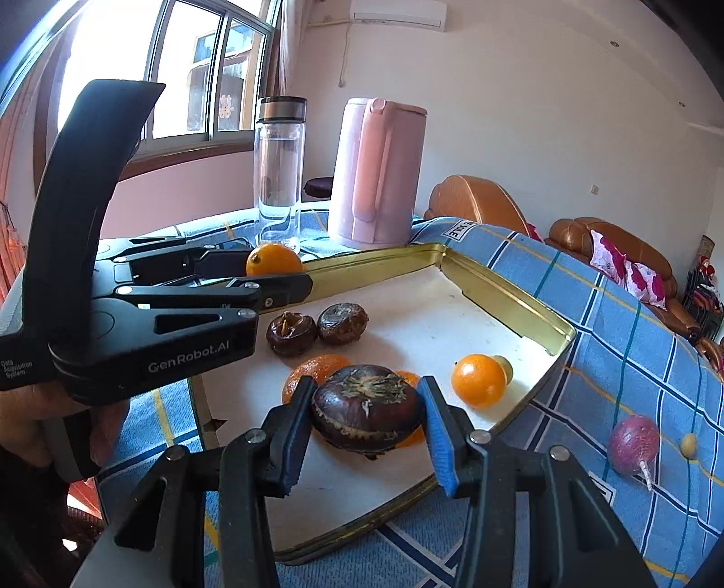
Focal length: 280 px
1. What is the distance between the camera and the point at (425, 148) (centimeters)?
roughly 203.0 cm
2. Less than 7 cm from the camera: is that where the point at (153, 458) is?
no
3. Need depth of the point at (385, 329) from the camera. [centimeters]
roughly 24.7 cm
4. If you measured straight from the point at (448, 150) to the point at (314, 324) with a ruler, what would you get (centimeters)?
roughly 238.6 cm
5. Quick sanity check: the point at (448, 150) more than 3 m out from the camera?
no
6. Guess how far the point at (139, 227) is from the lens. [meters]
roughly 0.937 m
